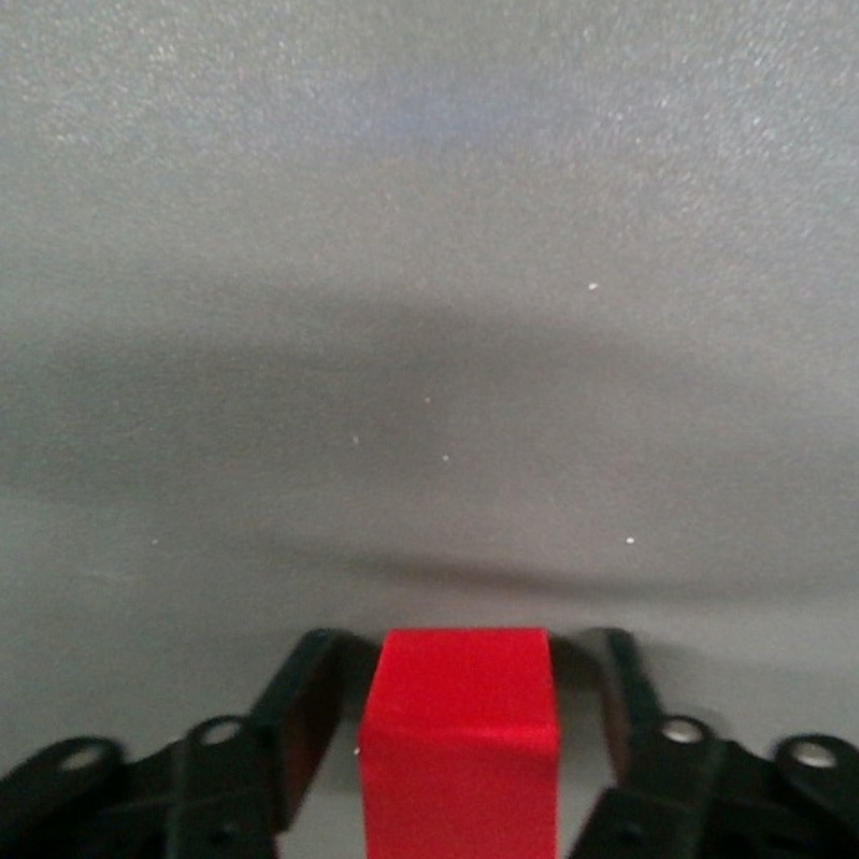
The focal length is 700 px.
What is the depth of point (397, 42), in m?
0.124
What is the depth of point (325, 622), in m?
0.147
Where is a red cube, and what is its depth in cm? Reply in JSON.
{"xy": [458, 741], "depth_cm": 11.3}
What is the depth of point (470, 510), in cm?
14.2
